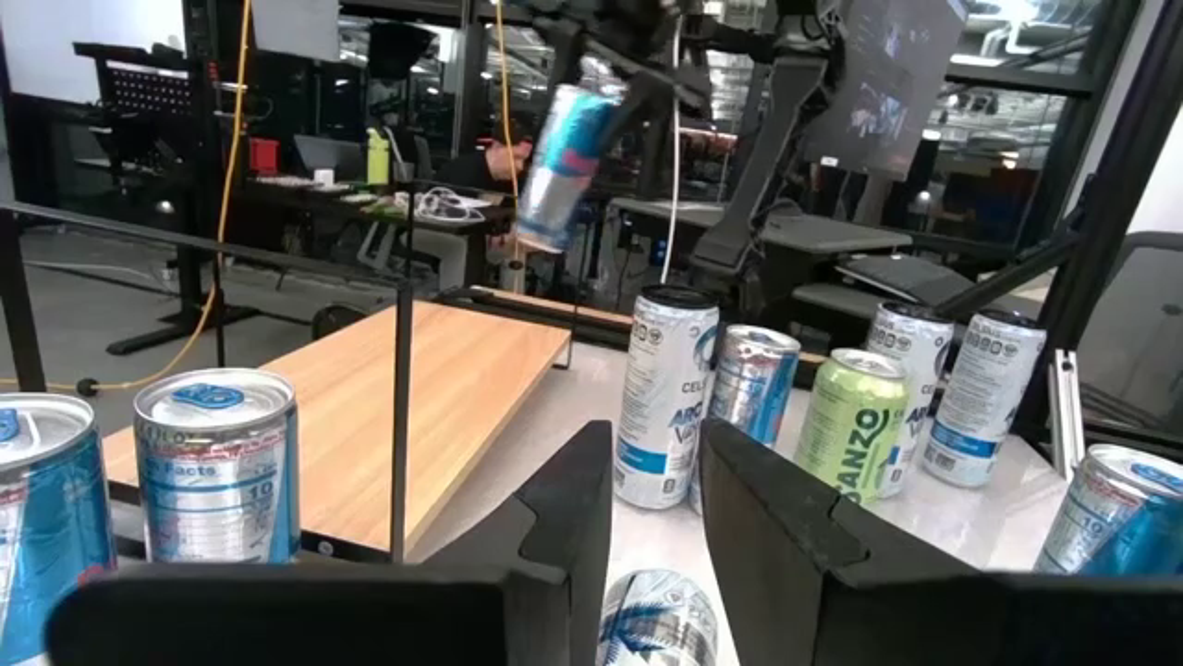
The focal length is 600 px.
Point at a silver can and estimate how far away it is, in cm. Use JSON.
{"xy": [675, 315], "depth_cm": 37.9}
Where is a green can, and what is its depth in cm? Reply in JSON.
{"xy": [860, 385], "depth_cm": 42.3}
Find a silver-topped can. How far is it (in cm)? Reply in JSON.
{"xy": [658, 626], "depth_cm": 24.8}
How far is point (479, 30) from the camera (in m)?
3.317
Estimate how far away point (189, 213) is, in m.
2.296
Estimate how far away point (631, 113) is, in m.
0.506
